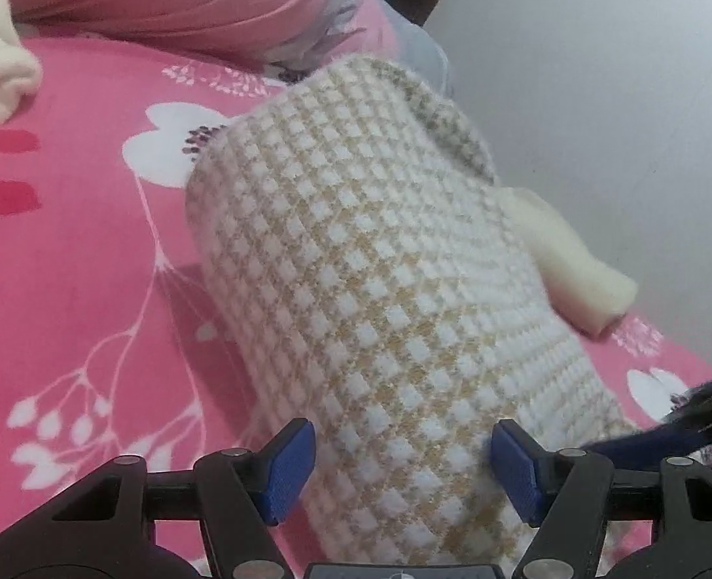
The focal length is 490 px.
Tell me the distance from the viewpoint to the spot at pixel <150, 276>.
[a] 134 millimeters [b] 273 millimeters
b
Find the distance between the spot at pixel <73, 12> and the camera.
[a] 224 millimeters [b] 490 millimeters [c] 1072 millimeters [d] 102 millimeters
b
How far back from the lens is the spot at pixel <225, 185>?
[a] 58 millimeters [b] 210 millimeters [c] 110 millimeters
b
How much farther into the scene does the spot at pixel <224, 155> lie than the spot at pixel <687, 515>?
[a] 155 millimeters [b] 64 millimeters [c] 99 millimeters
a
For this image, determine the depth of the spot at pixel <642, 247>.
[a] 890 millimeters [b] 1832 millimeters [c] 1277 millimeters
c
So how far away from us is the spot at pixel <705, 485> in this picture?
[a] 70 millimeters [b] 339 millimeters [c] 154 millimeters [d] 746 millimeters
a
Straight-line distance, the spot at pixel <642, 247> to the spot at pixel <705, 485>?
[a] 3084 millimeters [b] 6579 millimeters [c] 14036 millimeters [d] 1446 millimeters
d
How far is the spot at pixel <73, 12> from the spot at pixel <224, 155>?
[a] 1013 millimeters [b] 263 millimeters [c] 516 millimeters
c
